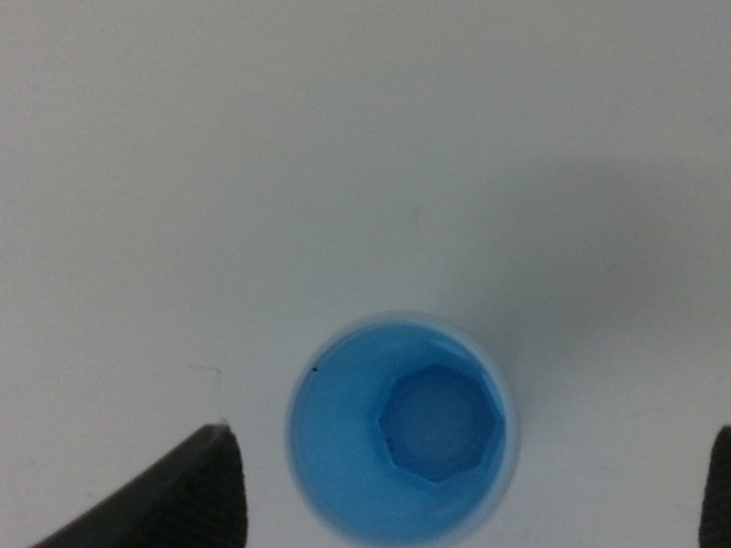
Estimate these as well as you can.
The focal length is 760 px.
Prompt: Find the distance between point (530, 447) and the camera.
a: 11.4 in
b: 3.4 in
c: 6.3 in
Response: a

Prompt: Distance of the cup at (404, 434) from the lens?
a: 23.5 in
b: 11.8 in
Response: b

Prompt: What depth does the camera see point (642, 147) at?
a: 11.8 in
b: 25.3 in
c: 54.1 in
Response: a

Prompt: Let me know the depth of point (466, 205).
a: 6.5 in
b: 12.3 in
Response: b

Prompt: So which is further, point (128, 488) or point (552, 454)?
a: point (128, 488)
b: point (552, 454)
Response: b

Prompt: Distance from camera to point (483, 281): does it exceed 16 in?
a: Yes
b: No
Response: b

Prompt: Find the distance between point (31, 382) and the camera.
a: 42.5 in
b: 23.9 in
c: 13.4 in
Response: c

